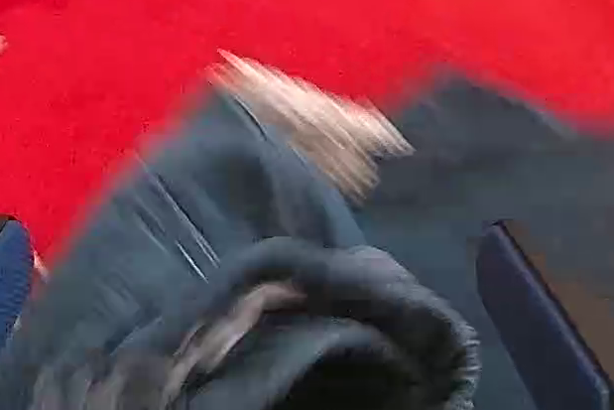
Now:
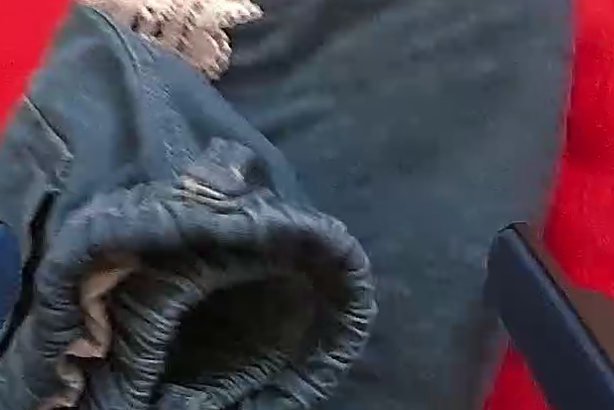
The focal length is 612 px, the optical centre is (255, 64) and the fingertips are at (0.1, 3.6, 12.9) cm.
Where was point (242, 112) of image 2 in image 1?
[368, 234]
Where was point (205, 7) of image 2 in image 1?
[352, 125]
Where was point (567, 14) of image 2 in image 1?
out of view
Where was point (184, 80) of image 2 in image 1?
[325, 198]
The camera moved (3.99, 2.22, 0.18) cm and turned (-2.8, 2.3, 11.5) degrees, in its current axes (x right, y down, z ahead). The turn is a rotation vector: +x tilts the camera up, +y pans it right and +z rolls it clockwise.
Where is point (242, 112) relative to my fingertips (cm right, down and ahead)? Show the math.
In image 1: (368, 234)
Lens distortion: small
Without the rotation = (368, 234) rotated by (2.8, -2.3, -11.5) degrees = (370, 178)
Shift in x = 370 - 242 = 128 px
Pixels from centre = 370 - 255 = 115 px
Depth = (focal length * move right - pixels from centre * move ahead) / shift = (612 * 3.99 - 115 * 0.18) / 128 = (2441.88 - 20.7) / 128 = 2421.18 / 128 = 18.9 cm
Right of the camera = (x - centre x) * depth / focal length = (242 - 255) * 18.9 / 612 = -0.4 cm
Down from the camera = (y - centre y) * depth / focal length = (112 - 64) * 18.9 / 612 = 1.5 cm
Offset = (right, down, depth) - fingertips = (-0.4, 1.5, 18.9) - (0.1, 3.6, 12.9) = (-0.5, -2.1, 6.0) cm
Between the fingers? no
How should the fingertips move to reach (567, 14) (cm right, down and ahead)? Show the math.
In image 1: out of view, so can't triangulate
Depth by eye ≈ 13.7 cm
Right of the camera ≈ 7.8 cm
Down from the camera ≈ -1.2 cm
Offset = (right, down, depth) - fingertips = (7.8, -1.2, 13.7) - (0.1, 3.6, 12.9) = (7.7, -4.8, 0.8) cm
Between the fingers? no
